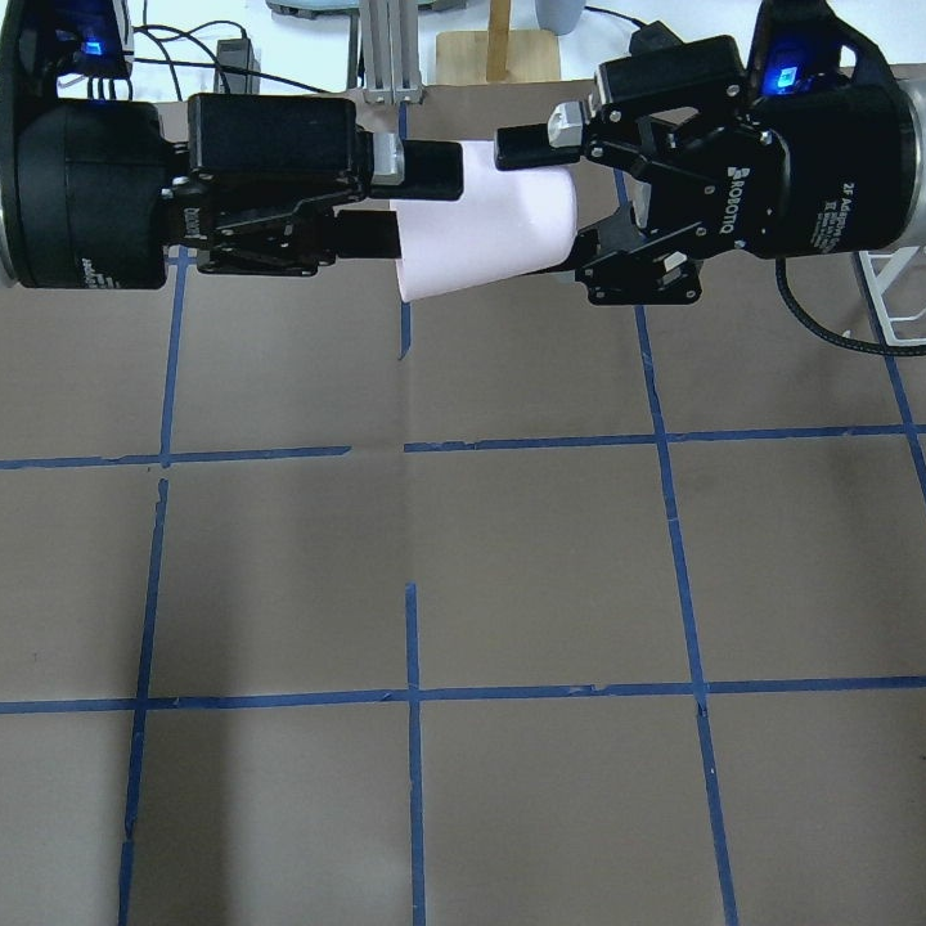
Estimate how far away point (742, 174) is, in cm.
41.1
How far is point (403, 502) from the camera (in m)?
0.86
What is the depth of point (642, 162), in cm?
39.9
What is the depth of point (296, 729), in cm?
77.5
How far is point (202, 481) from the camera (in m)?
0.88
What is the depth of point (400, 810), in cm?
74.3
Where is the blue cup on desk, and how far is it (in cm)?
(556, 17), 118.1 cm
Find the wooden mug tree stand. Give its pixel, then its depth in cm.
(495, 53), 114.1 cm
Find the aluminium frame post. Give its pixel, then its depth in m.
(390, 28), 0.974 m
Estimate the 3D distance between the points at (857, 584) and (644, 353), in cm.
29.2
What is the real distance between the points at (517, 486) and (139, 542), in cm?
36.7
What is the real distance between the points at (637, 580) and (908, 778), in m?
0.27
